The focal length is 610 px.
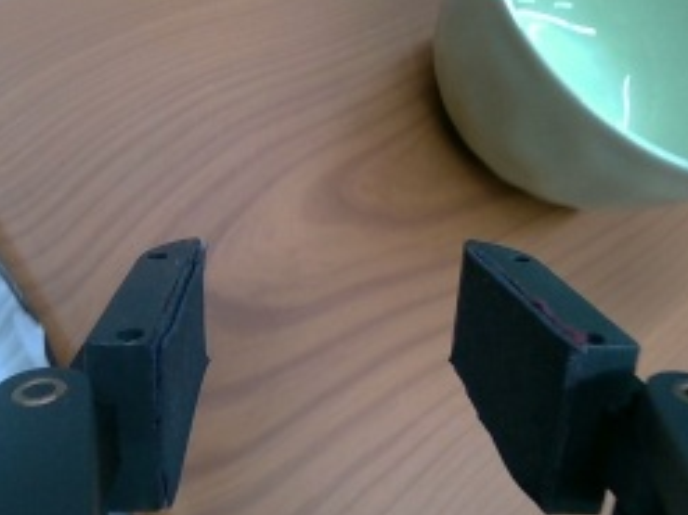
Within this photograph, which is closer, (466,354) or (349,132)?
(466,354)

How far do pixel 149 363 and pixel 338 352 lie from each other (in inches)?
4.35

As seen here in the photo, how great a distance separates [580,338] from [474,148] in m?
0.14

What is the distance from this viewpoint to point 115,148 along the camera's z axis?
171mm

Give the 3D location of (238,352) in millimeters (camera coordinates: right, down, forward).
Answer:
(-30, 26, 166)

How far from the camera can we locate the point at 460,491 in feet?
0.59

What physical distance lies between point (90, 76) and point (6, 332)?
0.09m

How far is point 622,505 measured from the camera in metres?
0.08

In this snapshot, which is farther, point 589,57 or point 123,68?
point 589,57

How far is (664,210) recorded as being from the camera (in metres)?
0.25

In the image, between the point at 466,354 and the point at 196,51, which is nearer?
the point at 466,354

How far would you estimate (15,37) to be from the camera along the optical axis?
0.554 ft

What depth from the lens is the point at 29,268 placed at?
0.15m

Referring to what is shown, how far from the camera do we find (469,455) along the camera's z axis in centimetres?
18.5

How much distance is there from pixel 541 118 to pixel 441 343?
72 millimetres

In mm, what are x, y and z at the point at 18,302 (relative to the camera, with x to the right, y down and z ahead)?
(-71, 10, 123)

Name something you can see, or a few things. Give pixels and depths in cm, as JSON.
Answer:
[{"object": "tray", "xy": [240, 135], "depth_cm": 18.8}, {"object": "bowl", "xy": [644, 57], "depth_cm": 24.2}]

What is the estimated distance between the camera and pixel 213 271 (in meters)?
0.17
